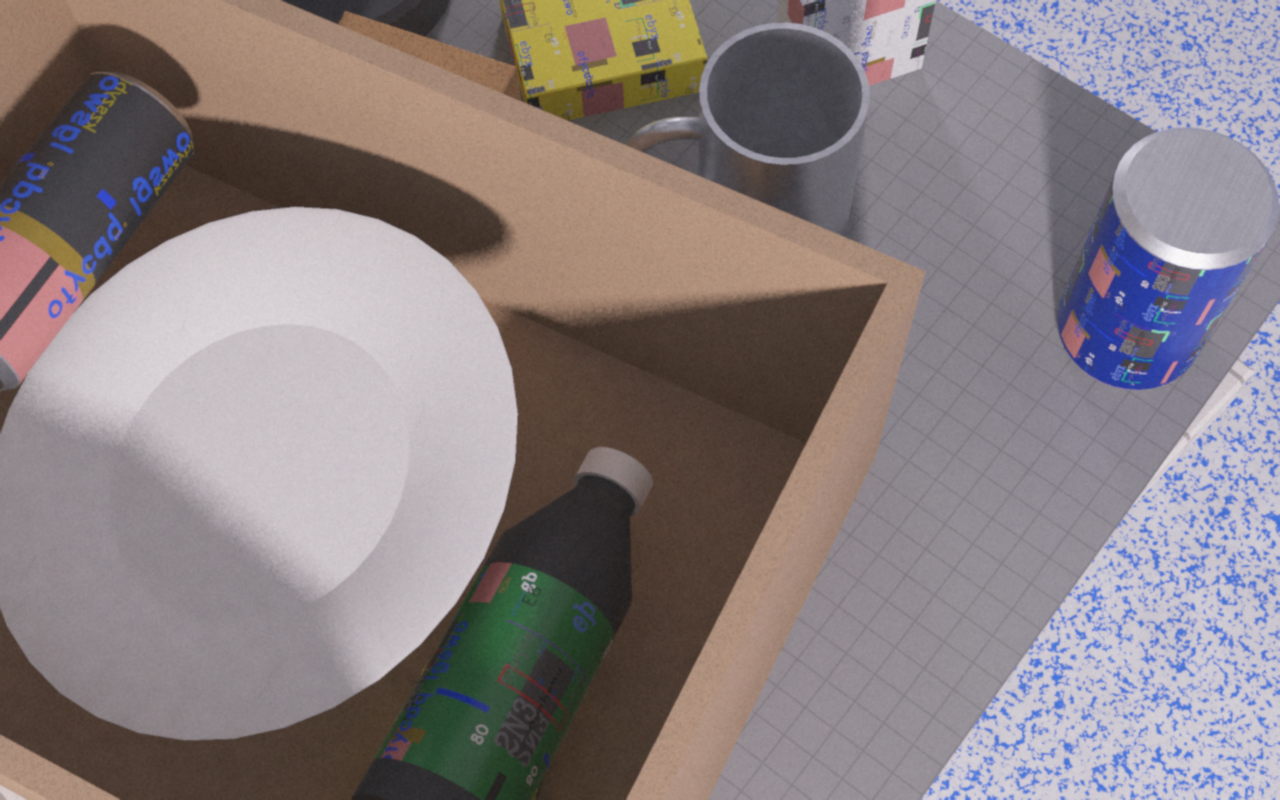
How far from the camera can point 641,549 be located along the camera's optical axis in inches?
29.97

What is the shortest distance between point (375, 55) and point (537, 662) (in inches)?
9.48

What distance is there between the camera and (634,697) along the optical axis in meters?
0.734

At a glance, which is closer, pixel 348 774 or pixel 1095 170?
pixel 348 774

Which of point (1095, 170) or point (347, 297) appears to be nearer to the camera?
point (347, 297)

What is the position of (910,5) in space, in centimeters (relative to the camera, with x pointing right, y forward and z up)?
(12.7, 81.4, 18.5)

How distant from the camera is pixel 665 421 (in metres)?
0.787

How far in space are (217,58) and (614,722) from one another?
1.066 feet

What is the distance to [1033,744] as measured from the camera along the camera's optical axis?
164.6cm

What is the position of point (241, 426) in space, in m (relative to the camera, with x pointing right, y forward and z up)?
(-0.158, 0.687, -0.010)

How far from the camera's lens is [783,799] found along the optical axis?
0.718 meters

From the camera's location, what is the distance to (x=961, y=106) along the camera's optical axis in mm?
858

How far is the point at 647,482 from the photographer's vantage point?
71.3 cm

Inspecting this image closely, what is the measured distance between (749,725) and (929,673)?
0.080 meters

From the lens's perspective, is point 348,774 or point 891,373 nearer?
point 891,373

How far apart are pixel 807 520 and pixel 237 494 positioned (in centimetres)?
22.6

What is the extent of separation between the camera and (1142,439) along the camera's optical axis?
782mm

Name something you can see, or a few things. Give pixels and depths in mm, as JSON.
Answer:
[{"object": "can", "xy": [1165, 256], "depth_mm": 686}, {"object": "bottle", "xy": [519, 648], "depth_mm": 647}]
